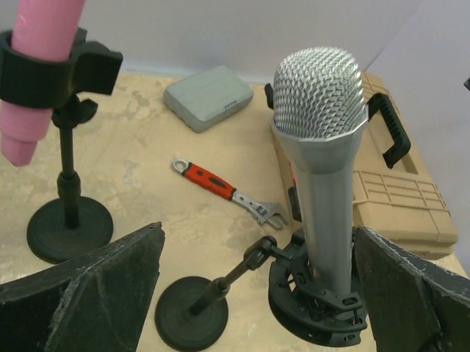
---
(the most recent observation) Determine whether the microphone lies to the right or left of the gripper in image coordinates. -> right
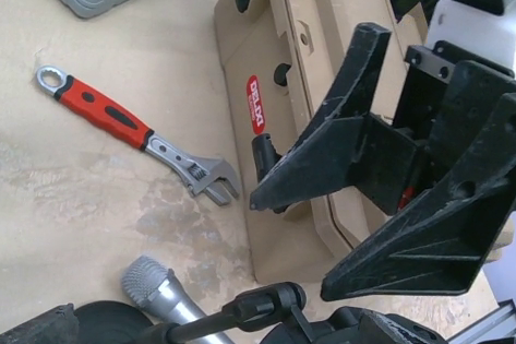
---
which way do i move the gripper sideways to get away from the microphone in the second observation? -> right
